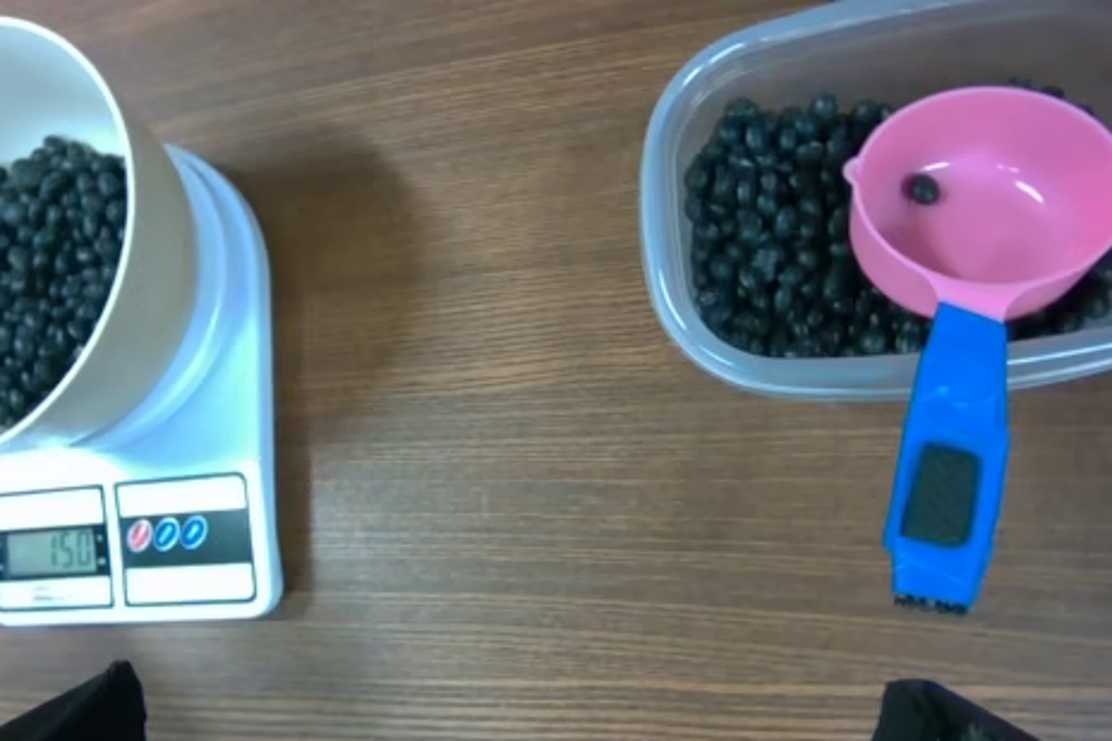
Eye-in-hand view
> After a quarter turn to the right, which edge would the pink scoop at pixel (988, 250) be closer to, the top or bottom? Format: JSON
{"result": "bottom"}
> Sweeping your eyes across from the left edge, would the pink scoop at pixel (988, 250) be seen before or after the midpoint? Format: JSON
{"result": "after"}
